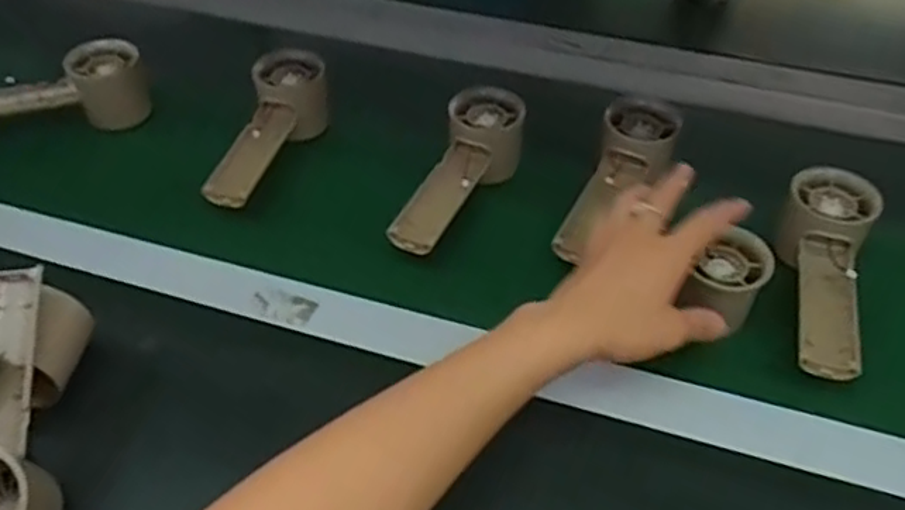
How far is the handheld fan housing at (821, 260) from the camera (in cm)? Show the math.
Opposite edges: (836, 167), (809, 374)
Real size: about 13.4 cm
Size in pixels = sqrt((836 - 809)^2 + (374 - 167)^2) = 209 px
Focal length: about 800 px
Distance = focal length * real size / size in pixels = 800 * 13.4 / 209 = 51.3 cm
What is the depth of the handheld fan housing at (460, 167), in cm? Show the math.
Opposite edges: (504, 89), (422, 256)
Real size: about 13.6 cm
Size in pixels = sqrt((504 - 422)^2 + (256 - 89)^2) = 186 px
Distance = focal length * real size / size in pixels = 800 * 13.6 / 186 = 58.5 cm
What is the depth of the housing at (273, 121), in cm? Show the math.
Opposite edges: (305, 49), (238, 208)
Real size: about 13.4 cm
Size in pixels = sqrt((305 - 238)^2 + (208 - 49)^2) = 173 px
Distance = focal length * real size / size in pixels = 800 * 13.4 / 173 = 62.0 cm
